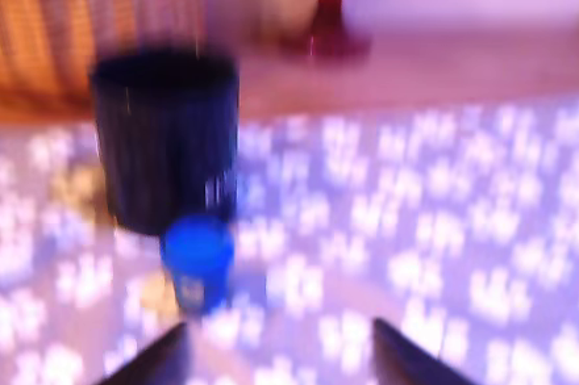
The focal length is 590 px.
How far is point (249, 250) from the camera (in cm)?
33.7
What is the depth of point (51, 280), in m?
0.32
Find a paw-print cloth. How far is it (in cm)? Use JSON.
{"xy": [503, 231], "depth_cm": 35.7}
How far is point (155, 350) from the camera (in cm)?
11.2
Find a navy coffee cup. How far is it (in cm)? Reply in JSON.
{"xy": [166, 103], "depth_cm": 29.0}
